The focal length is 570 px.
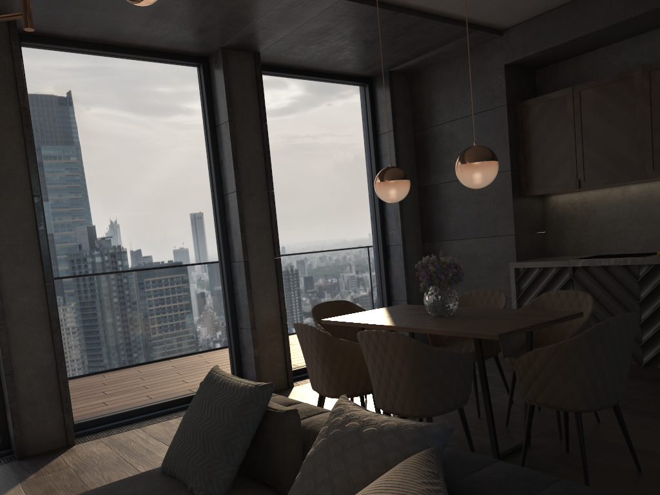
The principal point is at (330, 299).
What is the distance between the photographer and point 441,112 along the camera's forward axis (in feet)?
19.2

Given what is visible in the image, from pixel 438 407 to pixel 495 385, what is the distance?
208 cm

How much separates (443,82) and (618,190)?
2.00m

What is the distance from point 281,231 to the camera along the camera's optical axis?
551 centimetres

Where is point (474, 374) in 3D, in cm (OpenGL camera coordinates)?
(100, -51, -392)

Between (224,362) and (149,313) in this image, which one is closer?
(149,313)

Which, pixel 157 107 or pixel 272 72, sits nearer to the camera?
pixel 157 107

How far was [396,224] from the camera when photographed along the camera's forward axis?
20.0 ft

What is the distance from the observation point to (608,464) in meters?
2.98

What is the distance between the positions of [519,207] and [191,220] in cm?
302

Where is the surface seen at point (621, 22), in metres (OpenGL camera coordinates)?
(2.23, 2.12, -4.36)

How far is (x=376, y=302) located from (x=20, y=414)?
3.60 m

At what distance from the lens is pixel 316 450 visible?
184 centimetres

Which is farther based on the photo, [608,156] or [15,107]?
[608,156]

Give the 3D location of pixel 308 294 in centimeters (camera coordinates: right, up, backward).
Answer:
(-22, 5, -572)

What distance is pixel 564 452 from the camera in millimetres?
3193

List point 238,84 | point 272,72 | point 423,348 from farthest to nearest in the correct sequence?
1. point 272,72
2. point 238,84
3. point 423,348

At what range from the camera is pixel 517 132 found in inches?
209

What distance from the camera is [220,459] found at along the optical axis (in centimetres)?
209

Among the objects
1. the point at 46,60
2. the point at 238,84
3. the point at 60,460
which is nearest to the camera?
the point at 60,460

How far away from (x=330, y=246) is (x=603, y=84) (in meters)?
2.81

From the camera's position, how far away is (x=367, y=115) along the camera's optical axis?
613 centimetres

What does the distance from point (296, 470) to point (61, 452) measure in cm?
264
